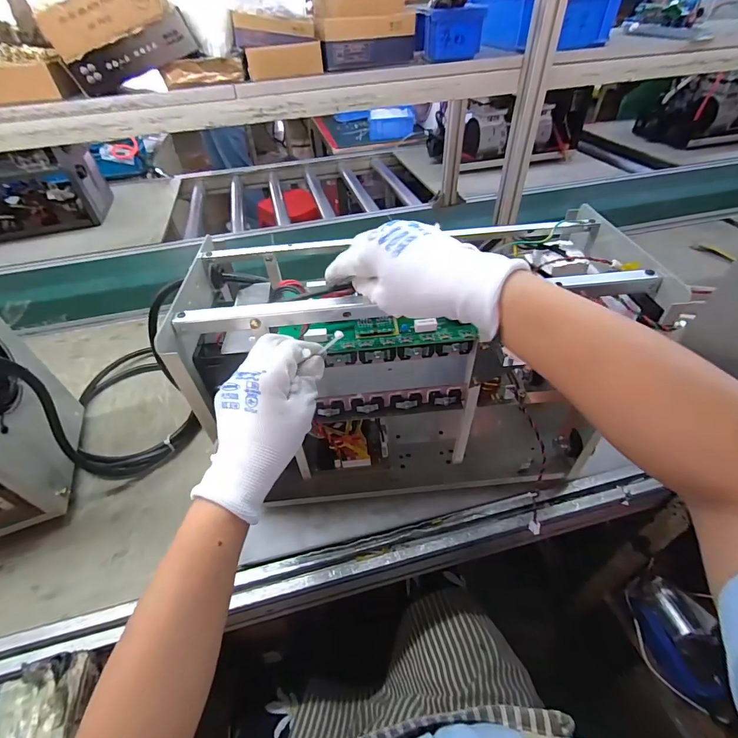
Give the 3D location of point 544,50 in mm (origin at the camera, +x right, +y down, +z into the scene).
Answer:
(324, -590, 704)

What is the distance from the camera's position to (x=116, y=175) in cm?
158.0

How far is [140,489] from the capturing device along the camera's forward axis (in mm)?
560

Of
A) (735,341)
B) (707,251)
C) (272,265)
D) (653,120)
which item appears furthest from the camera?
(653,120)

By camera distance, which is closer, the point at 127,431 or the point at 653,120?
the point at 127,431

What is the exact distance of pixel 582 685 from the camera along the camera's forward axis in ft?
3.276

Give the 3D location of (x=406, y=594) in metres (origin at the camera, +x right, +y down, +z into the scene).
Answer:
(0.061, 0.368, 0.619)

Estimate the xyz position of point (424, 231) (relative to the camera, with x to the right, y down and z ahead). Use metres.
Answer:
(0.043, -0.106, 0.292)

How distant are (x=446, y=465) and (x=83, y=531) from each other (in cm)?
51.5

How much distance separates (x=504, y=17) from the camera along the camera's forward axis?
29.44 inches

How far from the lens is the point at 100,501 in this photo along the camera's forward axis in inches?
21.66

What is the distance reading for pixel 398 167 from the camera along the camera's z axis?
1.682 metres

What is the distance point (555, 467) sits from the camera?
0.539m

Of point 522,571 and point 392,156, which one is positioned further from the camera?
point 392,156

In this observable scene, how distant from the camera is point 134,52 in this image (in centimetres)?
61.4

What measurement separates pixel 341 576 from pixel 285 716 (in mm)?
295

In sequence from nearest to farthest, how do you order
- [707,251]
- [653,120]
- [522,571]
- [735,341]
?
1. [735,341]
2. [707,251]
3. [522,571]
4. [653,120]

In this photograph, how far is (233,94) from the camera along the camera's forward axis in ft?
2.197

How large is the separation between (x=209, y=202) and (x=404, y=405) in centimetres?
166.4

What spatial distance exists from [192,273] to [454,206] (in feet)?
3.612

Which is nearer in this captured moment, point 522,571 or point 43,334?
point 43,334

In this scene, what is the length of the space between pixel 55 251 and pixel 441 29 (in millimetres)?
1322

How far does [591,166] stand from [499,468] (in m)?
1.440
